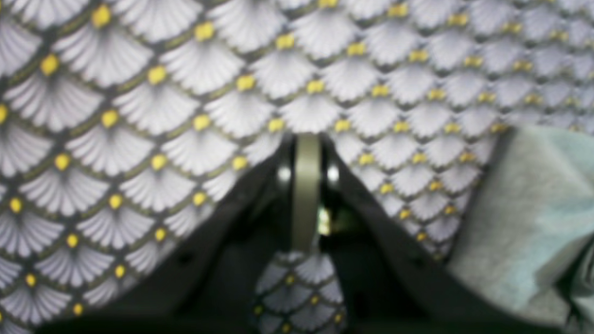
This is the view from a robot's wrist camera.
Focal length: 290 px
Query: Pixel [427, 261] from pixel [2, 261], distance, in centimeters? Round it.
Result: Approximately 19 cm
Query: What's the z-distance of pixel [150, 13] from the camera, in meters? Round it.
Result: Approximately 0.12 m
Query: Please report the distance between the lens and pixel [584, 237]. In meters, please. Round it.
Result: Approximately 0.19 m
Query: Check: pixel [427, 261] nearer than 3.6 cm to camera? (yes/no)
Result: No
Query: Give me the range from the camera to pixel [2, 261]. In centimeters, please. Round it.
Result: Approximately 14 cm
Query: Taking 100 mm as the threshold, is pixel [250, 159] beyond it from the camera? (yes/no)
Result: Yes
